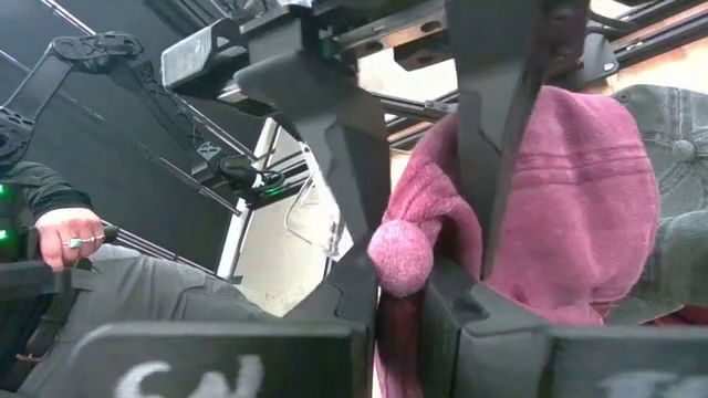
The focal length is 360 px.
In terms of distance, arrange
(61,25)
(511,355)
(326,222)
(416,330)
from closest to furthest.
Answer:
(511,355) → (416,330) → (326,222) → (61,25)

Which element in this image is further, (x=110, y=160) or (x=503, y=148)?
(x=110, y=160)

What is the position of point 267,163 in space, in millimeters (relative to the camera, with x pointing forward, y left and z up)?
(882, 207, 93)

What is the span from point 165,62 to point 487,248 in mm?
136

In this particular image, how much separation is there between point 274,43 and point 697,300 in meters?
0.312

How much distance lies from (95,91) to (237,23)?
2.838 metres

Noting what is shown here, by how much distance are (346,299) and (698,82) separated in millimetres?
497

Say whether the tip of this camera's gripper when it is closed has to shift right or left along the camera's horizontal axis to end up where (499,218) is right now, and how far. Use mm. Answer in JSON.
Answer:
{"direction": "right", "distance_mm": 32}

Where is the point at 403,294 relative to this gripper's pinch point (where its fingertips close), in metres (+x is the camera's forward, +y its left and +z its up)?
(-0.026, -0.001, -0.003)

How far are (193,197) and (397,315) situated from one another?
3092 millimetres

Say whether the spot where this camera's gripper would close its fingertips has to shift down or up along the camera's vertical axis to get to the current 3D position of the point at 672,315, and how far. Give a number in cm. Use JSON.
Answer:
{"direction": "down", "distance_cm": 6.9}

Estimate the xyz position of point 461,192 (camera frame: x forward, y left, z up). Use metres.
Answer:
(0.101, -0.031, 0.002)

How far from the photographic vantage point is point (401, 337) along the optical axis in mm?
85

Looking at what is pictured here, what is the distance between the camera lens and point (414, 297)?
8.3 cm

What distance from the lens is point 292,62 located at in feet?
0.371

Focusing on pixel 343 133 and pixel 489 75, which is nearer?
pixel 489 75

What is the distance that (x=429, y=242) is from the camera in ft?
0.277

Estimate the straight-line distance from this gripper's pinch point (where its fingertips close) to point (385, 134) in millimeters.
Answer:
52

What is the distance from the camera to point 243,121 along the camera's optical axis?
150.93 inches

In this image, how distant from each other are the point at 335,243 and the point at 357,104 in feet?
1.595

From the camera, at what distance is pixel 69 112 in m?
2.252

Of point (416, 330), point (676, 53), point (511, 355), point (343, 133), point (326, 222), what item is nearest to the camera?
point (511, 355)

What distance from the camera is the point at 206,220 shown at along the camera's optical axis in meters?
2.937

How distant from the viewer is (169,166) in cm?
276.3

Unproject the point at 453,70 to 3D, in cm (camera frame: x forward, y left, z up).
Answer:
(64.8, -18.3, 23.7)

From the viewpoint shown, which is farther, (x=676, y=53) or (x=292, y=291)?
(x=292, y=291)

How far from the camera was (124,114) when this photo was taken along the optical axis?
2455 millimetres
